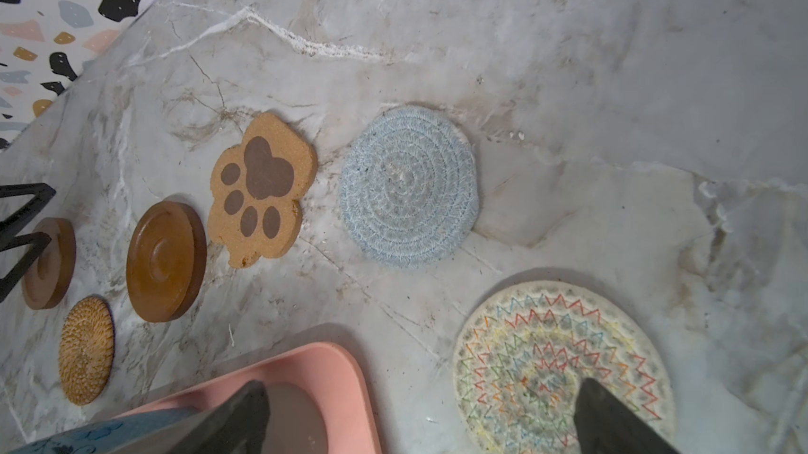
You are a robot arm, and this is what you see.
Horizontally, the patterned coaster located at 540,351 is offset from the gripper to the right.
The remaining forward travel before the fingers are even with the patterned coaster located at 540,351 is 6.2 centimeters.
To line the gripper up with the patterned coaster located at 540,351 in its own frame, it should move 6.3 centimeters right and 5.1 centimeters down.
